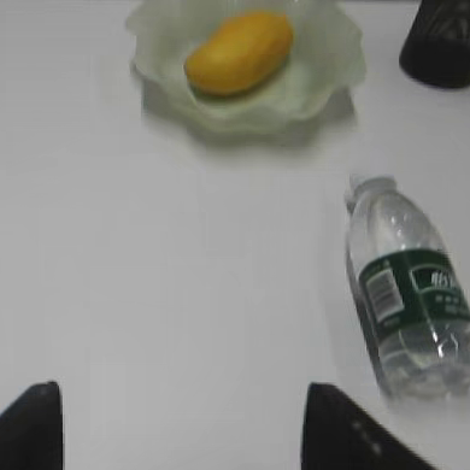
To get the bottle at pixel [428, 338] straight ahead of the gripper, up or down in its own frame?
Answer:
Down.
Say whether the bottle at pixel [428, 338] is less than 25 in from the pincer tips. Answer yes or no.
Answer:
Yes.
